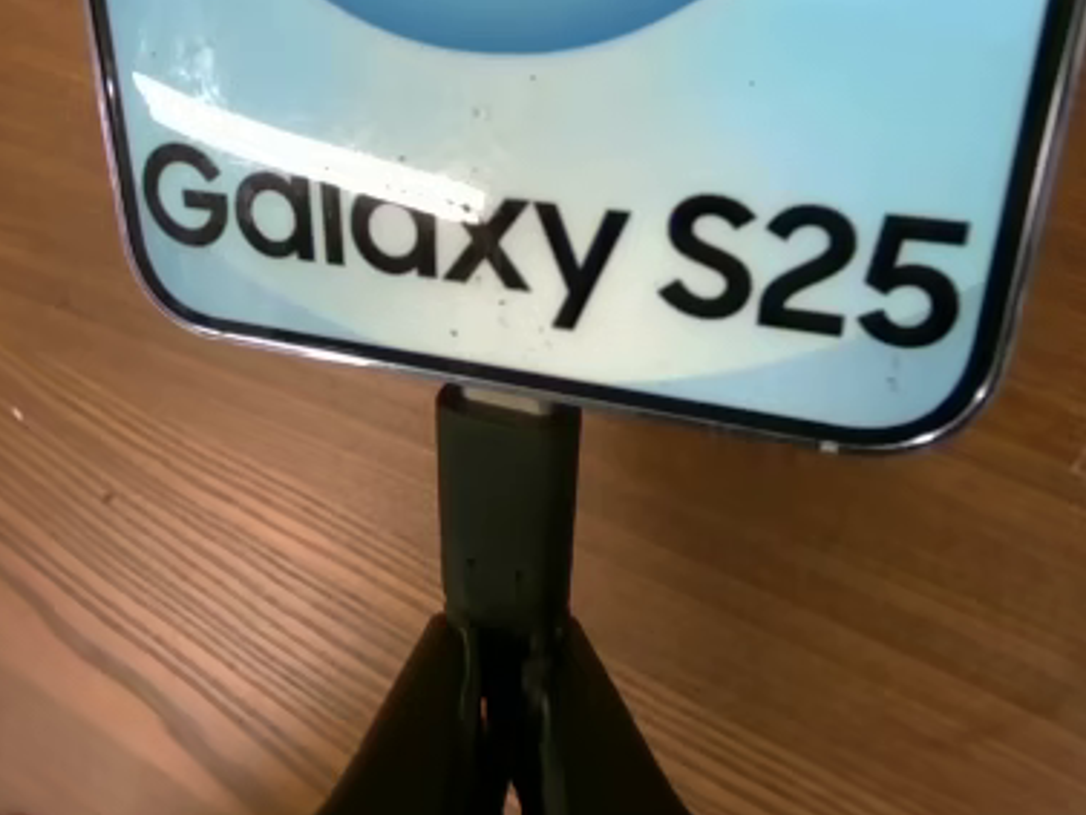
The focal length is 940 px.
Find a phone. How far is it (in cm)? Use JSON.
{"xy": [589, 70], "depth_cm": 6.3}
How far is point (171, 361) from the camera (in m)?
0.409
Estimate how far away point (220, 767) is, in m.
0.399
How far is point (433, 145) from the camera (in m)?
0.068
